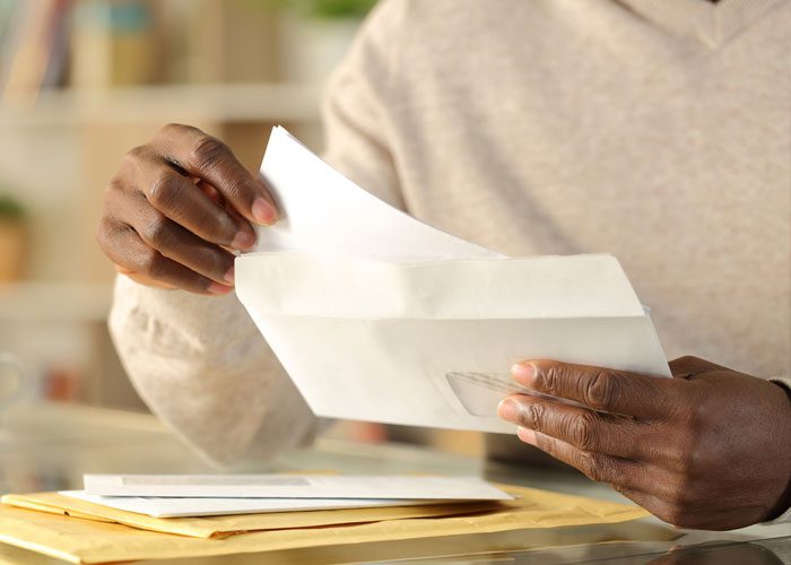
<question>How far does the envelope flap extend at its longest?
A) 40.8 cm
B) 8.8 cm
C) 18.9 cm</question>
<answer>C</answer>
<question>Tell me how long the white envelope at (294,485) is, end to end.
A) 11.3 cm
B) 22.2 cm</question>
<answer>B</answer>
